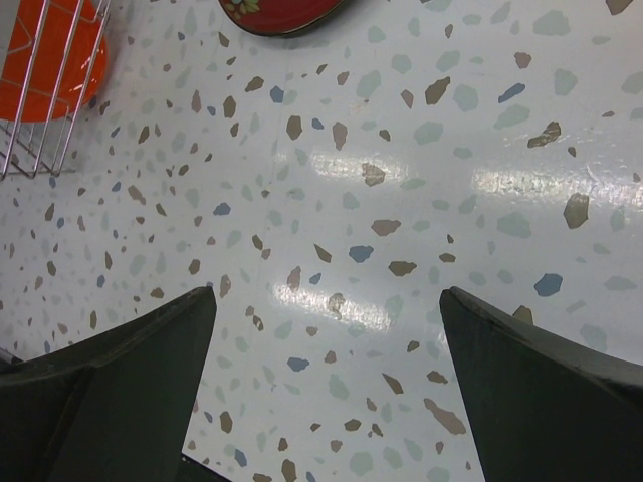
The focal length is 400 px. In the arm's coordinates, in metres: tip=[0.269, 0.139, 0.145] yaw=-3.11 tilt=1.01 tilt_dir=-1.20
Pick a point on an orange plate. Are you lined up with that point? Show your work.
Orange plate: at (50, 54)
Going straight down, the gripper lands at: (420, 281)
Gap right in the picture ≈ -0.329 m
Gap up in the picture ≈ 0.209 m
Picture right, in the arm's axes = (cos(yaw), sin(yaw)) = (cos(-3.11), sin(-3.11)) = (-1.000, -0.032)
Picture up, in the arm's axes = (-sin(yaw), cos(yaw)) = (0.032, -1.000)
Move = gap right × picture right + gap up × picture up = -0.329 × (-1.000, -0.032) + 0.209 × (0.032, -1.000) = (0.336, -0.198) m
Target = tip + move = (0.269, 0.139) + (0.336, -0.198) = (0.605, -0.059) m
Distance to move = √(0.336² + (-0.198)²) = 0.390 m
Lined up (within 0.02 m)? 0.390 ≥ 0.02, so no
